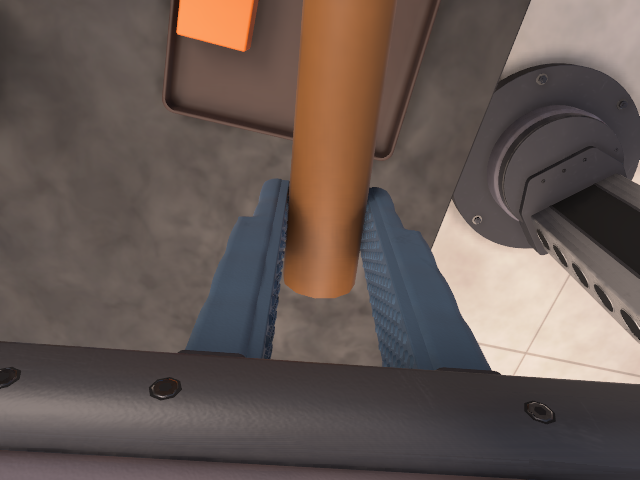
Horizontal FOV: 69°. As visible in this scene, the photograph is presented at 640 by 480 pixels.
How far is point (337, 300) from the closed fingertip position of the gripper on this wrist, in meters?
0.271

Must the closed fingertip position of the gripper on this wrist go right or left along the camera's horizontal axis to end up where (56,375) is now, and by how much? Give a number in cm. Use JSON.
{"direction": "left", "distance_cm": 4.2}

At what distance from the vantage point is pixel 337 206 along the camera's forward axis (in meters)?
0.174

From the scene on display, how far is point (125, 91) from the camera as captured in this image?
377mm

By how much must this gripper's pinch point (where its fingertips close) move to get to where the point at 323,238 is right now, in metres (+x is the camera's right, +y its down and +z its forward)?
(-0.001, 0.014, -0.029)

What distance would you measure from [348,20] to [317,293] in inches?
3.99

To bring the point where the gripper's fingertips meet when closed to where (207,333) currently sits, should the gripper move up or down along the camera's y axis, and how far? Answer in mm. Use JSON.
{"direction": "down", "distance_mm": 34}

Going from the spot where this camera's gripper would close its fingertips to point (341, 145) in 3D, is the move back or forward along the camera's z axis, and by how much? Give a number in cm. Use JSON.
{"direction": "back", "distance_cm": 4.4}

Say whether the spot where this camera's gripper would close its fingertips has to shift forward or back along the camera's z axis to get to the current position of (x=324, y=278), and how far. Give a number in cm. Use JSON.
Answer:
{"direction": "back", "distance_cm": 2.1}

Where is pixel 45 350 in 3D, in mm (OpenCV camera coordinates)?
(-45, 18, 75)

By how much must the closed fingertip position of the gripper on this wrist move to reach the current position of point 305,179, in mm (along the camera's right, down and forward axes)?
(-7, -8, -36)

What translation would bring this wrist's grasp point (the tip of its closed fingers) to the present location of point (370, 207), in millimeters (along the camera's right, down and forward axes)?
(18, 1, -27)

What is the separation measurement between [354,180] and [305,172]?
0.72 inches

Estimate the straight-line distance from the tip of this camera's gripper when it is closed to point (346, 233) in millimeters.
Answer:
31

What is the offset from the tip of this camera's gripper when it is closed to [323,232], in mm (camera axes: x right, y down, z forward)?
(-1, 11, -30)

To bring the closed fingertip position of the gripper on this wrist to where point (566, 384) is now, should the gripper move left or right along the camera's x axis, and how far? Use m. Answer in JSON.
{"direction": "right", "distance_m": 0.041}

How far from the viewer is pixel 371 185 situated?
1.362 ft

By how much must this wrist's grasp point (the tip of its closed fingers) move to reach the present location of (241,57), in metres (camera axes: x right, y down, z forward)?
(-0.064, -0.129, 0.156)

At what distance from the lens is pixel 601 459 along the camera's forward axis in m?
0.066
